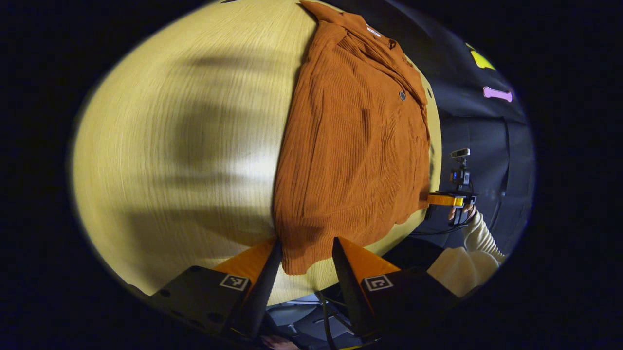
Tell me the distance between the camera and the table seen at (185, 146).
3.6 inches

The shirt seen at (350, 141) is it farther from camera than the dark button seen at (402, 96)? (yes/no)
No

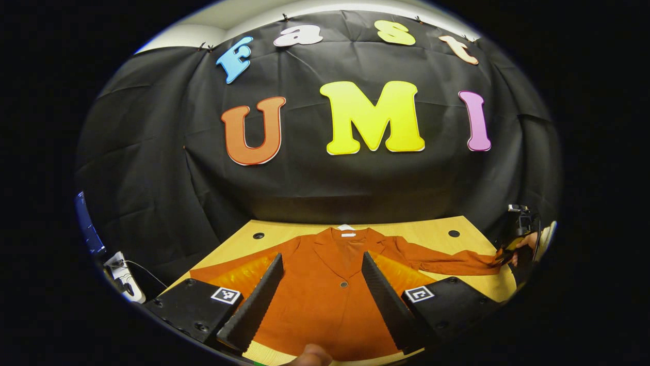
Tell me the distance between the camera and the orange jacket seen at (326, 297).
11.7 inches

